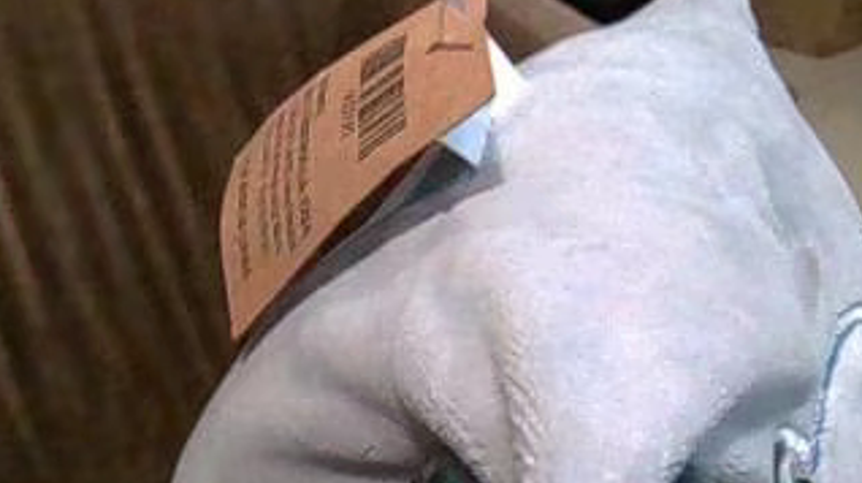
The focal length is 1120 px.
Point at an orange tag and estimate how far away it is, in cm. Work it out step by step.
Position in the image: (323, 153)
Edges: (223, 256), (486, 5)
Apparent span = sqrt((486 - 223)^2 + (256 - 5)^2) = 364 px
Physical span ≈ 5.3 cm
Distance = focal length * physical span / apparent span = 1120 * 5.3 / 364 = 16.3 cm
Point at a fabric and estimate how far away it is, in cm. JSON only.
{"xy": [649, 291], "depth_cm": 10.1}
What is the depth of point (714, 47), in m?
0.197
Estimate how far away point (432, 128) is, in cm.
13.9
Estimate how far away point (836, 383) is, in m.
0.141
